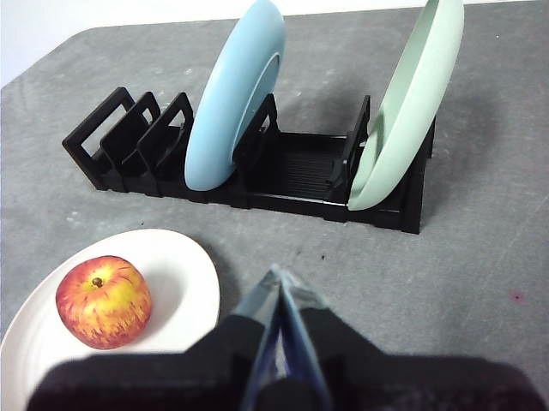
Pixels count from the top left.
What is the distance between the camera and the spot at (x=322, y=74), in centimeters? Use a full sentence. From where the picture was taken, the spot at (x=322, y=74) is about 58.6 centimeters away.
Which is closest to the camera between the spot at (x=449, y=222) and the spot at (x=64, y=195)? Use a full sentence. Depth-wise, of the spot at (x=449, y=222) and the spot at (x=64, y=195), the nearer is the spot at (x=449, y=222).
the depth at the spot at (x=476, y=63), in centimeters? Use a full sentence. The spot at (x=476, y=63) is at a depth of 51.7 centimeters.
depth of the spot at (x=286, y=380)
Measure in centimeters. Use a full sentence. By my estimate, the spot at (x=286, y=380) is 7.4 centimeters from the camera.
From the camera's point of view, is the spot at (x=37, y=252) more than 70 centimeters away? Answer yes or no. No
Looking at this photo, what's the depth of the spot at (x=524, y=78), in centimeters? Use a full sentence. The distance between the lens and the spot at (x=524, y=78) is 47.5 centimeters.
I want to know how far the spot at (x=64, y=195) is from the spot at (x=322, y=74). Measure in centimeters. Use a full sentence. The real-world distance between the spot at (x=64, y=195) and the spot at (x=322, y=74) is approximately 40.1 centimeters.
